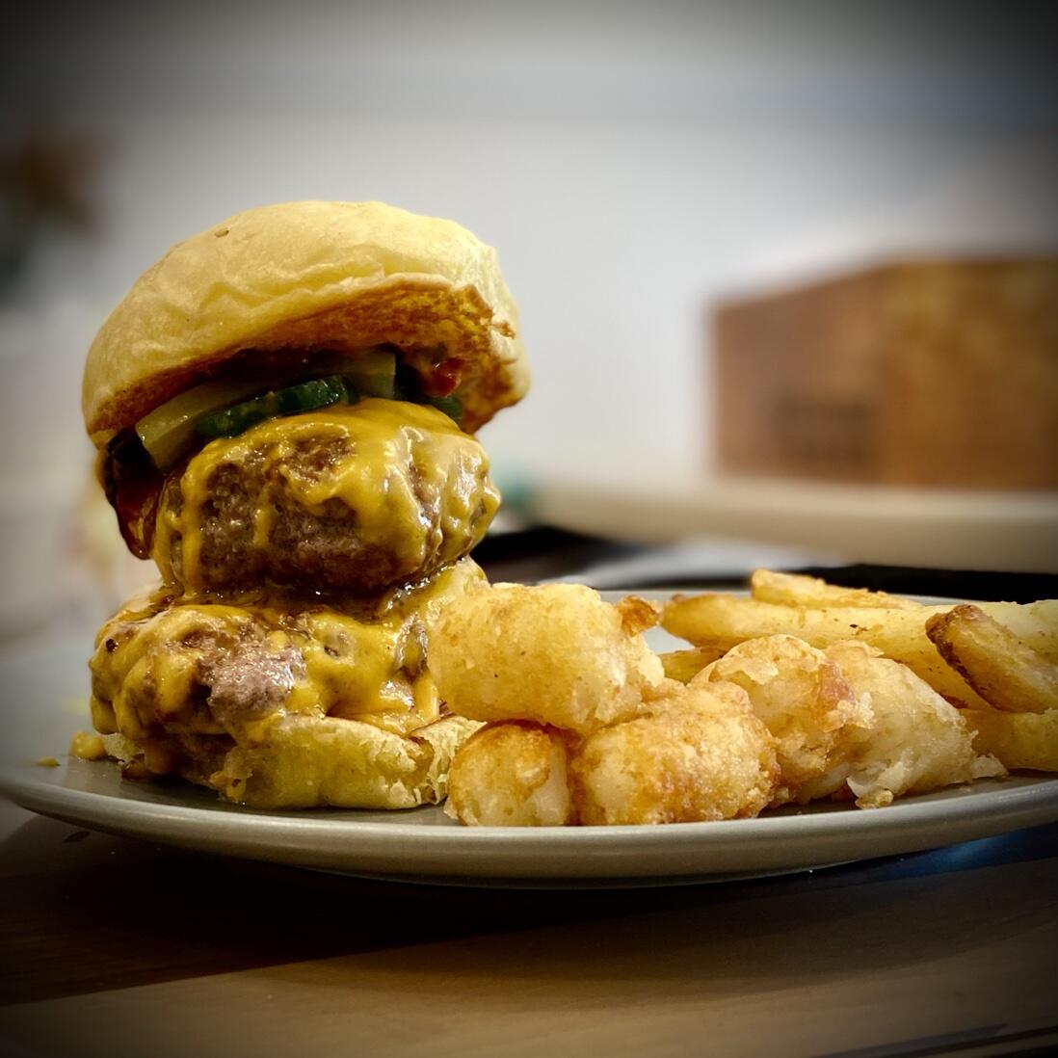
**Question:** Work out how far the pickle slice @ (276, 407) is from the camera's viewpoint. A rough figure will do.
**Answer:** 45cm

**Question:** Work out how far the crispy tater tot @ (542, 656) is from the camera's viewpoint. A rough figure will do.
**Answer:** 37cm

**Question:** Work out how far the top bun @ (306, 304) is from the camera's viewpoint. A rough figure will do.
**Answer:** 43cm

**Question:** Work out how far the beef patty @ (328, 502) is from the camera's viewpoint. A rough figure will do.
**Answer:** 43cm

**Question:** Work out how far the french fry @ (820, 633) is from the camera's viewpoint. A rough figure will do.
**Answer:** 45cm

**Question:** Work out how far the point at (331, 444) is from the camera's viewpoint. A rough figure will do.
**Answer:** 44cm

